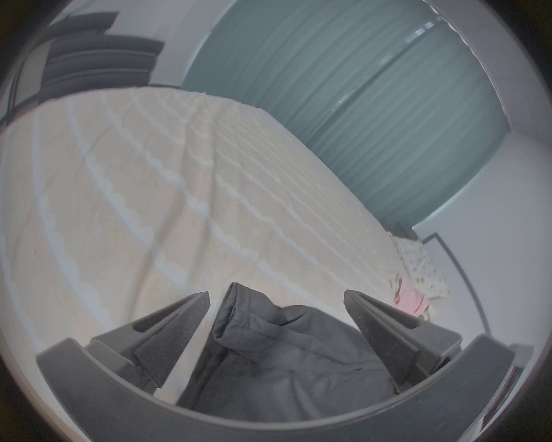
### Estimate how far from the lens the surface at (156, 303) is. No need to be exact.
4 inches

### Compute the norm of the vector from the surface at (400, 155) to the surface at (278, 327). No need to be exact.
70 inches

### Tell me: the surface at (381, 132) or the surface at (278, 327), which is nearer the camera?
The surface at (278, 327)

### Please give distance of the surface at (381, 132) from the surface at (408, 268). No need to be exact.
48 inches

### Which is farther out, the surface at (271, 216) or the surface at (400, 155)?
The surface at (400, 155)

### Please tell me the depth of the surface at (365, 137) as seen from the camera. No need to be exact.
46 inches

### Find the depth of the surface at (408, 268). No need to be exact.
35 inches

